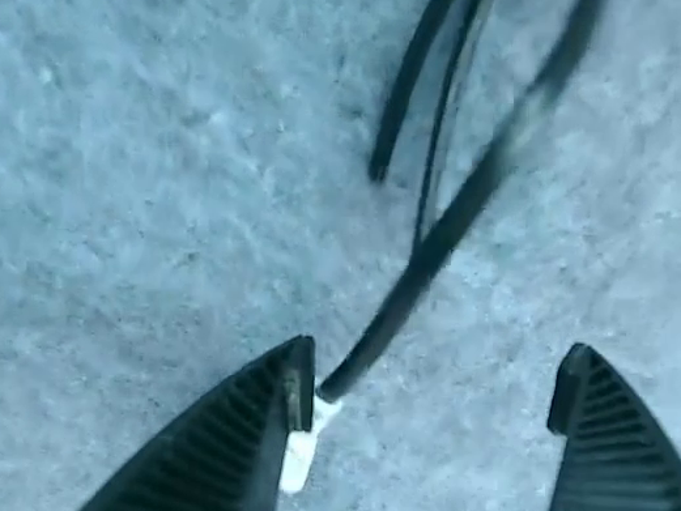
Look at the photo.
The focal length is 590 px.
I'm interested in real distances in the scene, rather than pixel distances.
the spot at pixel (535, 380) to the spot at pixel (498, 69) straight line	0.076 m
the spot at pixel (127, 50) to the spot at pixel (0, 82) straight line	0.028 m
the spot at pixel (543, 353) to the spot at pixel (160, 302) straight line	0.094 m
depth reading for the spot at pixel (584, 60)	0.122 m
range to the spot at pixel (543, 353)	0.144 m
